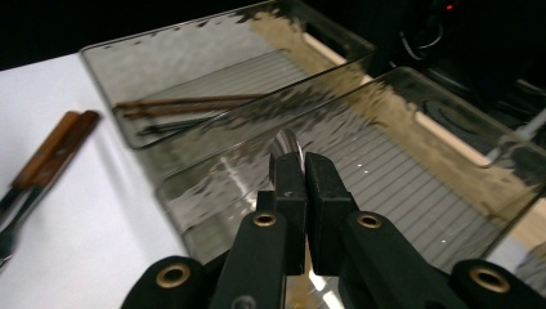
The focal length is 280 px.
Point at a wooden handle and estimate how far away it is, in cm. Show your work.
Position in the image: (44, 152)
Opposite edges: (18, 187), (75, 112)
Span in the image = sqrt((75 - 18)^2 + (187 - 112)^2) = 94 px
Actual span ≈ 9.2 cm
Distance from the camera = focal length * actual span / span in the image = 280 * 9.2 / 94 = 27.4 cm
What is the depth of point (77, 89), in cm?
34.7
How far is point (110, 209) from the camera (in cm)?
24.8
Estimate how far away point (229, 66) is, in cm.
38.7
